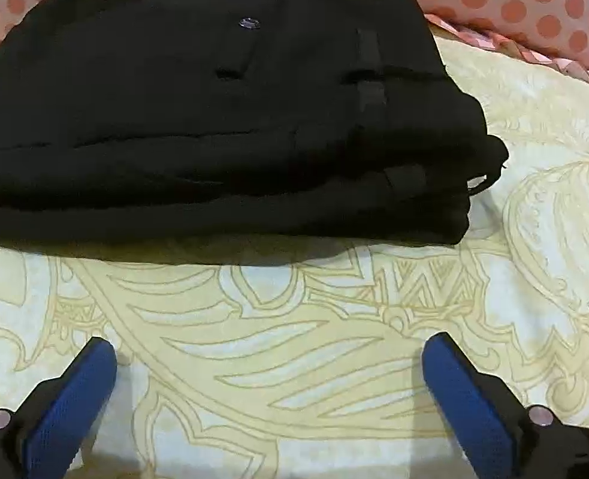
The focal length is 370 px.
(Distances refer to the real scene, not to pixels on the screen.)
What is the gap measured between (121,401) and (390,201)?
10.5 cm

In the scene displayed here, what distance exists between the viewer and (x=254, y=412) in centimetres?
9.6

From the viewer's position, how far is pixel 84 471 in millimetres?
79

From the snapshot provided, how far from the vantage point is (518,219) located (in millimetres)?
146

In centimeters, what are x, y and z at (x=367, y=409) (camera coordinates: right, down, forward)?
(2.2, 4.9, 9.8)

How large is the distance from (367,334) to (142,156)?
9.3 cm

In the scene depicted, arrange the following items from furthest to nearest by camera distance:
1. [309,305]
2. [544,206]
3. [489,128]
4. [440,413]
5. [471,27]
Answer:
[471,27]
[489,128]
[544,206]
[309,305]
[440,413]

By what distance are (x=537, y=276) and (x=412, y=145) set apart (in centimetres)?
8.0

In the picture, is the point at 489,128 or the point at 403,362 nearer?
the point at 403,362

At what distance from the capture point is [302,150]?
0.352 ft

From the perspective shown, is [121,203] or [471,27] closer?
[121,203]

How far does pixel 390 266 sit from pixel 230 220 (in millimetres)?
59

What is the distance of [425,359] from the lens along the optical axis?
0.104 metres

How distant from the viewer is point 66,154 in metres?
0.114

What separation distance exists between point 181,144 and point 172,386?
76 millimetres

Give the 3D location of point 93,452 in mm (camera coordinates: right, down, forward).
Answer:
(-58, 63, 83)

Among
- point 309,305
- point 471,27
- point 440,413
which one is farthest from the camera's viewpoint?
point 471,27

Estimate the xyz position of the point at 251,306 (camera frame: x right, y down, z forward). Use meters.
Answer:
(-0.014, 0.021, 0.117)

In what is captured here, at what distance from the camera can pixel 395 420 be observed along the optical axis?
0.316 feet

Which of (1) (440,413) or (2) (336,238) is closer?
(1) (440,413)

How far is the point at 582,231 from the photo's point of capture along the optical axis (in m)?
0.145

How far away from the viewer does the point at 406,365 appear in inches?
4.21

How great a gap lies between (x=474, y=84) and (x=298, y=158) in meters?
0.188
